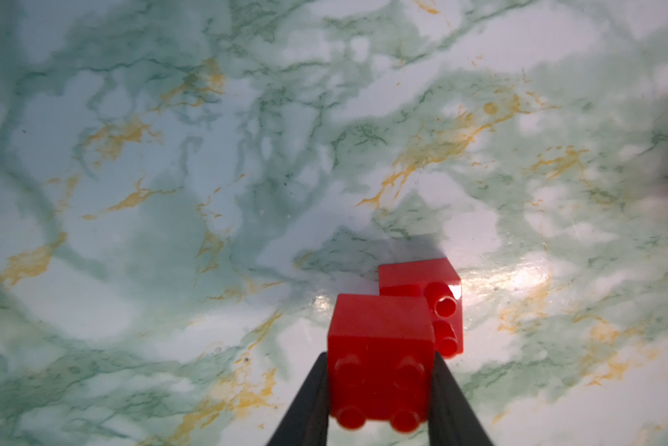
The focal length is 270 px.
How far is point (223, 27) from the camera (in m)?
0.101
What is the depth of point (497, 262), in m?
0.123
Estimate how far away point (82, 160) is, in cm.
10.9
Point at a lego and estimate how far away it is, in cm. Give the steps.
Position in the image: (381, 332)
Opposite edges: (327, 361), (432, 365)
Apparent span = √((432 − 327)² + (365 − 361)²) = 105 px
True span ≈ 3.2 cm
Depth = focal length × true span ÷ apparent span = 270 × 3.2 ÷ 105 = 8.2 cm
